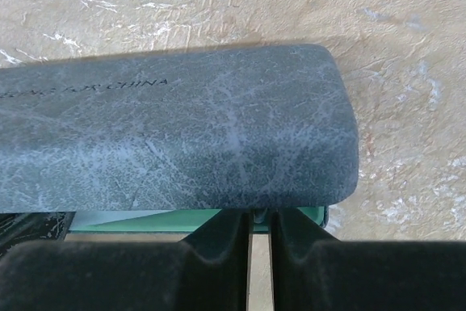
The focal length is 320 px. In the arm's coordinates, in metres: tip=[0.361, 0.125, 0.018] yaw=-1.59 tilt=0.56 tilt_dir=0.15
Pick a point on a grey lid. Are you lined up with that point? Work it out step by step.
Grey lid: at (245, 127)
Spot straight below the gripper: (262, 181)
Gap right in the image ~ 0.006 m, after correcting for the viewing angle (in raw pixels, the point is left of the landing spot)
Gap up in the image ~ 0.049 m
Image right, in the arm's axes = (cos(yaw), sin(yaw)) = (cos(-1.59), sin(-1.59)) = (-0.019, -1.000)
Image up, in the arm's axes = (-sin(yaw), cos(yaw)) = (1.000, -0.019)
Move = gap right * image right + gap up * image up = 0.006 * (-0.019, -1.000) + 0.049 * (1.000, -0.019) = (0.049, -0.007) m
Goal = tip + move = (0.361, 0.125) + (0.049, -0.007) = (0.410, 0.118) m
Length of the move = sqrt(0.049**2 + (-0.007)**2) = 0.049 m
Lined up (within 0.02 m)? 0.049 >= 0.02, so no
